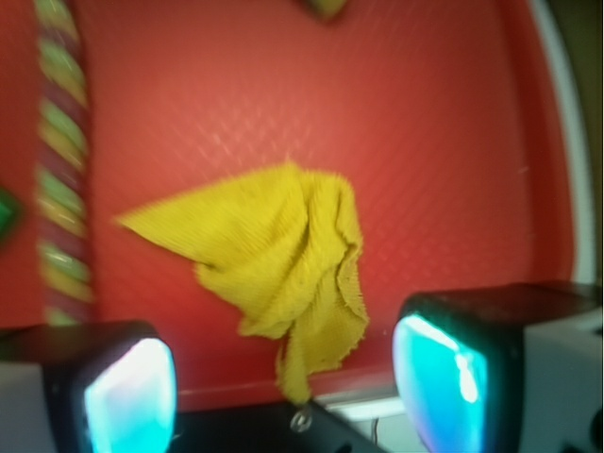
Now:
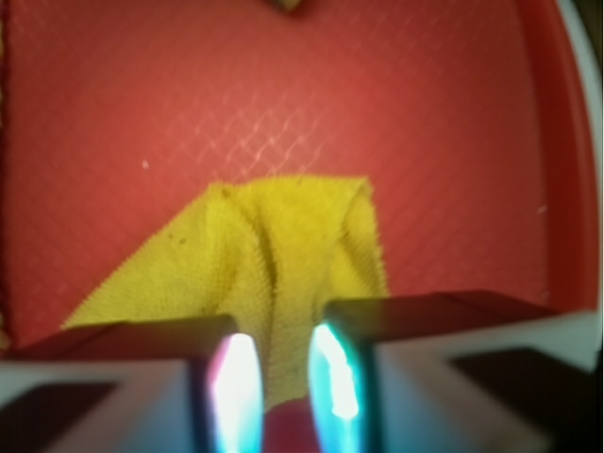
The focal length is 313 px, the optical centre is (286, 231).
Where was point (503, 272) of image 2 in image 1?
[505, 213]
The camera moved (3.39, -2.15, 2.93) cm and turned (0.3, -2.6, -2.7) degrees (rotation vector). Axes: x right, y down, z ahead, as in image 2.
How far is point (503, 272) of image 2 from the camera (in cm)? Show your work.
Same point in image 1: (505, 213)
Lens distortion: too large to triangulate
Depth ~ 13.4 cm
